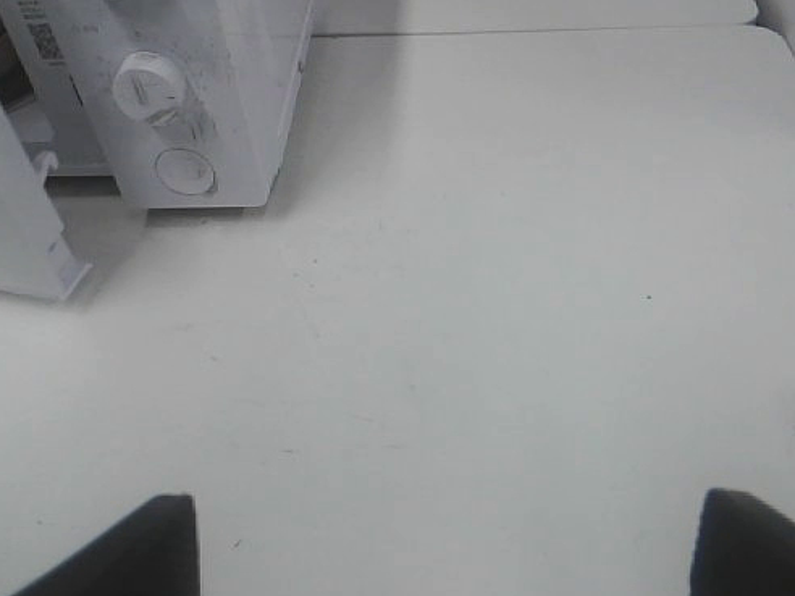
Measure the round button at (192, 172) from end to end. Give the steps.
True span ≈ 3.5 cm
Edges: (157, 172), (214, 172)
Span in the image = 214 - 157 = 57 px
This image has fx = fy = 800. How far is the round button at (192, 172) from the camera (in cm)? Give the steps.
Distance = focal length · true span / span in the image = 800 · 3.5 / 57 = 49.1 cm
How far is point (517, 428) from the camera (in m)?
0.425
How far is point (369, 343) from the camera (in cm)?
46.7
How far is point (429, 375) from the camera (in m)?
0.450
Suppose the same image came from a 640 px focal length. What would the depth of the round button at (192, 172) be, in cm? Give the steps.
Distance = focal length · true span / span in the image = 640 · 3.5 / 57 = 39.3 cm
